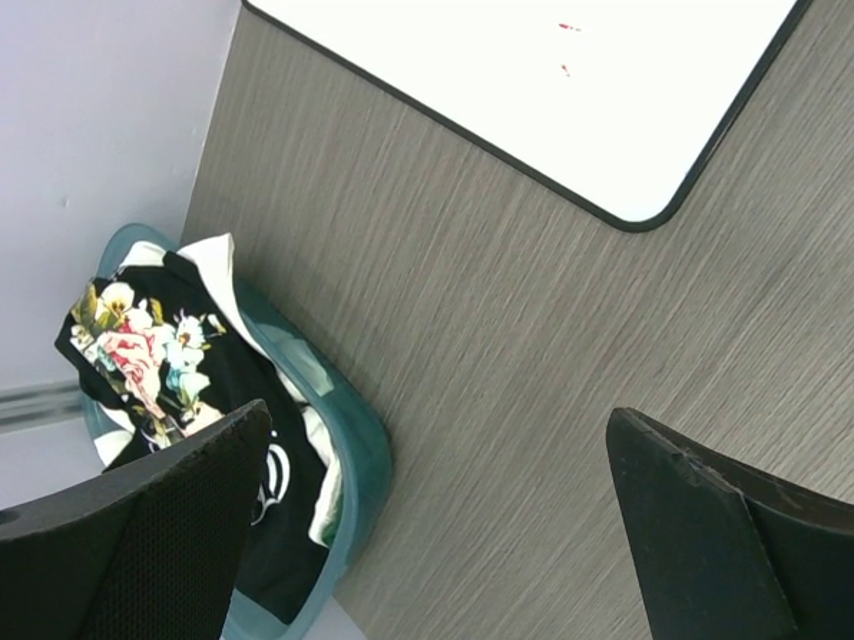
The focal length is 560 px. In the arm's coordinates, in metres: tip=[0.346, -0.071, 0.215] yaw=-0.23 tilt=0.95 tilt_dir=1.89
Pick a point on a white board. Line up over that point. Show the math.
White board: at (603, 96)
Going straight down, the gripper lands at: (663, 347)
Offset right in the picture ~ -0.036 m
Offset up in the picture ~ 0.139 m
Picture right, in the arm's axes = (cos(yaw), sin(yaw)) = (cos(-0.23), sin(-0.23)) = (0.974, -0.228)
Picture up, in the arm's axes = (-sin(yaw), cos(yaw)) = (0.228, 0.974)
Move = offset right * picture right + offset up * picture up = -0.036 * (0.974, -0.228) + 0.139 * (0.228, 0.974) = (-0.003, 0.144) m
Target = tip + move = (0.346, -0.071) + (-0.003, 0.144) = (0.343, 0.073) m
Length of the move = sqrt((-0.003)**2 + 0.144**2) = 0.144 m
Lined up to begin with (within 0.02 m)? 0.144 >= 0.02, so no
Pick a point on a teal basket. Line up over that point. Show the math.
Teal basket: at (252, 630)
Going straight down, the gripper lands at: (663, 347)
Offset right in the picture ~ -0.287 m
Offset up in the picture ~ -0.239 m
Picture right, in the arm's axes = (cos(yaw), sin(yaw)) = (cos(-0.23), sin(-0.23)) = (0.974, -0.228)
Picture up, in the arm's axes = (-sin(yaw), cos(yaw)) = (0.228, 0.974)
Move = offset right * picture right + offset up * picture up = -0.287 * (0.974, -0.228) + (-0.239) * (0.228, 0.974) = (-0.334, -0.167) m
Target = tip + move = (0.346, -0.071) + (-0.334, -0.167) = (0.012, -0.238) m
Length of the move = sqrt((-0.334)**2 + (-0.167)**2) = 0.373 m
Lined up to begin with (within 0.02 m)? 0.373 >= 0.02, so no
